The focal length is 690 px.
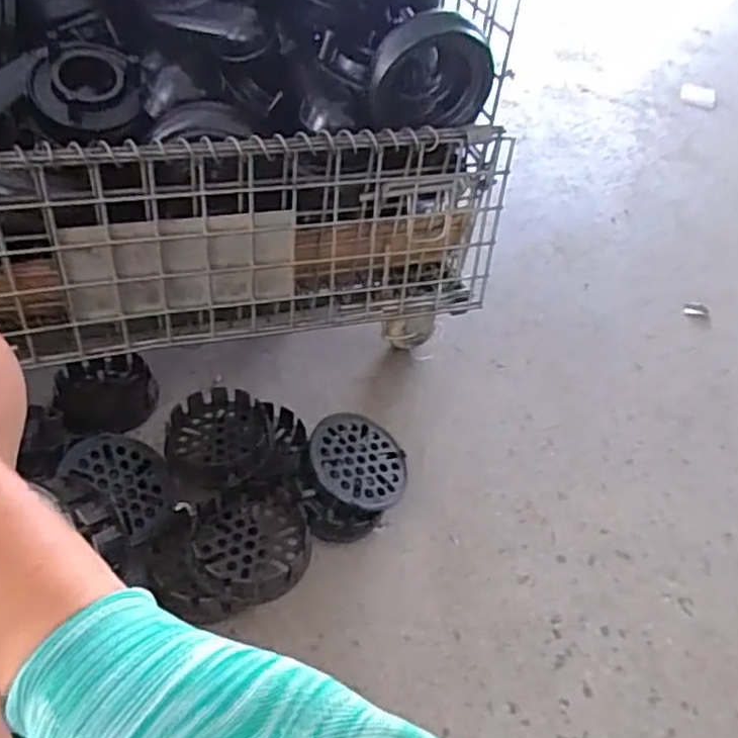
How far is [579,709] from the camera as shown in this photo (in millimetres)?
730

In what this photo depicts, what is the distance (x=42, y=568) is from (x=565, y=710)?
65.0 centimetres

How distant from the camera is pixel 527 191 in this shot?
56.94 inches

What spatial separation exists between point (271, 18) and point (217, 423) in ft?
1.630

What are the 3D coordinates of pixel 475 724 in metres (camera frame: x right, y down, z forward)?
(0.109, 0.362, 0.716)

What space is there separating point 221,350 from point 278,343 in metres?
0.085

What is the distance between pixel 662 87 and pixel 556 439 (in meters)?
1.363

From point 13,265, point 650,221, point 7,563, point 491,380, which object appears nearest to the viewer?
point 7,563

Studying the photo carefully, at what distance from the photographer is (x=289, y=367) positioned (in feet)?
3.565

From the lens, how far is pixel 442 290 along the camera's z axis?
35.68 inches

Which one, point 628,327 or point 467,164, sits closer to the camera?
point 467,164

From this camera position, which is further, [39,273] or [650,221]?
[650,221]

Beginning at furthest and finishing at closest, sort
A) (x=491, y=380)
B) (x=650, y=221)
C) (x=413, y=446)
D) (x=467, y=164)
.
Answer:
(x=650, y=221)
(x=491, y=380)
(x=413, y=446)
(x=467, y=164)

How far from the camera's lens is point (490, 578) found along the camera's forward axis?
830mm

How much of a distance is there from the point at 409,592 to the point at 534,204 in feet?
2.962

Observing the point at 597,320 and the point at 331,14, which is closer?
the point at 331,14

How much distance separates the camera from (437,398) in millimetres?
1038

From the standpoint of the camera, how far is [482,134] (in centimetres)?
78.9

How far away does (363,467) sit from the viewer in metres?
0.848

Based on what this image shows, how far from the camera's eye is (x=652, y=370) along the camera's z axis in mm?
1108

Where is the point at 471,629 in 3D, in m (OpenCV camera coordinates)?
(0.115, 0.291, 0.783)

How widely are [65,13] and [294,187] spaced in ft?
1.324

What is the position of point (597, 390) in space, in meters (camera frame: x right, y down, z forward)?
(0.355, 0.033, 1.064)
